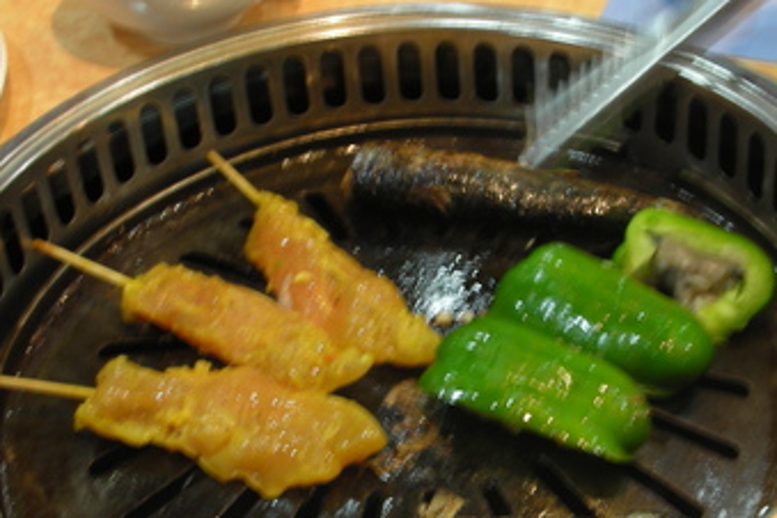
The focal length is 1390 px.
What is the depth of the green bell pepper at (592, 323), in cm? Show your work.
Endpoints: (509, 270), (709, 367)
Actual span ≈ 8.0 cm
Apparent span = √((709 − 509)² + (367 − 270)²) = 222 px
Distance from the camera = focal length × actual span ÷ apparent span = 1390 × 8.0 ÷ 222 = 50.1 cm
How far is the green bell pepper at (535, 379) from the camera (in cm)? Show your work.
Endpoints: (439, 346), (650, 430)
Actual span ≈ 7.9 cm
Apparent span = √((650 − 439)² + (430 − 346)²) = 227 px
Distance from the camera = focal length × actual span ÷ apparent span = 1390 × 7.9 ÷ 227 = 48.4 cm
